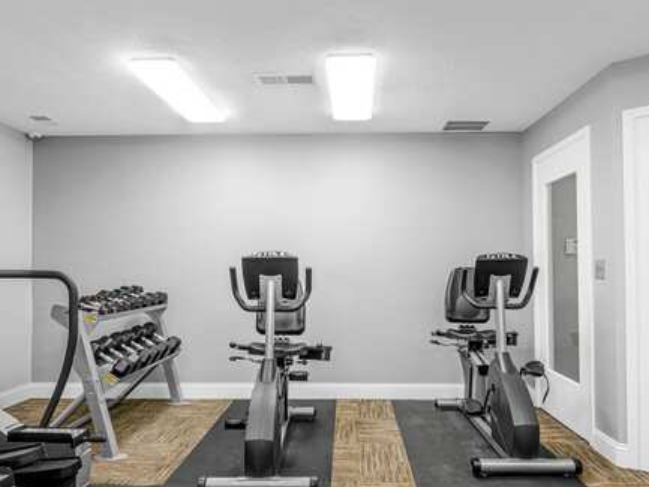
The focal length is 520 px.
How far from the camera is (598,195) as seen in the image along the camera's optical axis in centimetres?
362

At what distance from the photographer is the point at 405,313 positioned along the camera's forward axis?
5033 millimetres

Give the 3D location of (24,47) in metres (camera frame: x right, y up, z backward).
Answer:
(-1.77, 1.16, -3.16)

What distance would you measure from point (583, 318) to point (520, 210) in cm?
153

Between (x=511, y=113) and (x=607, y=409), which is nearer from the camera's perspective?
(x=607, y=409)

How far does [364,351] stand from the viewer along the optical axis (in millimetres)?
5037

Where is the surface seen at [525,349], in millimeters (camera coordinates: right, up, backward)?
(1951, -1035, -5001)

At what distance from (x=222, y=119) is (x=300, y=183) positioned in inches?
38.4

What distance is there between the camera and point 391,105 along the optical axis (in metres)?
4.23

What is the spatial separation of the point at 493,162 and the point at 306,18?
2.91m

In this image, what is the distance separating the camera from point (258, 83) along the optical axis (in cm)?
376

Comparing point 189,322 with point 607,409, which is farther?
point 189,322

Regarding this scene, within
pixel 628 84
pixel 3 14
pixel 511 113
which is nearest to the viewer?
pixel 3 14

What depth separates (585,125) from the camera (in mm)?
3785

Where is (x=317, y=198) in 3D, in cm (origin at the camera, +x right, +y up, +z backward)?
(-7, 43, -511)

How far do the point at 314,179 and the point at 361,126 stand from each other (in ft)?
2.25

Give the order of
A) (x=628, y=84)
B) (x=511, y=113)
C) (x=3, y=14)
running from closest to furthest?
(x=3, y=14) → (x=628, y=84) → (x=511, y=113)

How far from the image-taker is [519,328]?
502 cm

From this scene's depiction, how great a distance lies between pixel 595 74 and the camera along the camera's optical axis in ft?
11.8

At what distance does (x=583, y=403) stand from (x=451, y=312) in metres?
1.20

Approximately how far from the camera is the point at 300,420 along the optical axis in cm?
432

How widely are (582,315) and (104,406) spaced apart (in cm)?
347
